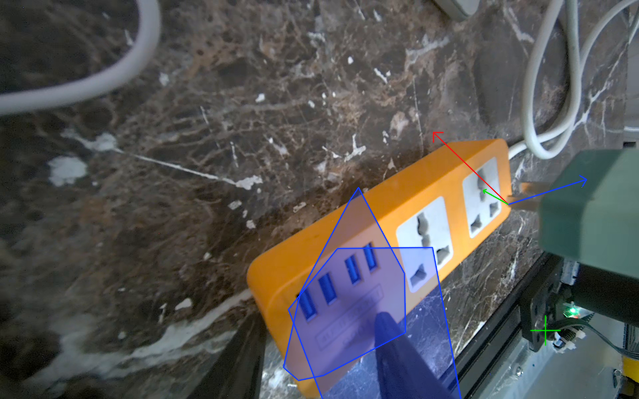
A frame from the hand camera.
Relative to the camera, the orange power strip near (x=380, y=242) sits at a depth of 9.4 centimetres.
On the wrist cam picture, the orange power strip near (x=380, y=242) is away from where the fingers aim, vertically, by 3.1 centimetres up.
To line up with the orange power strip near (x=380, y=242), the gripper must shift right.
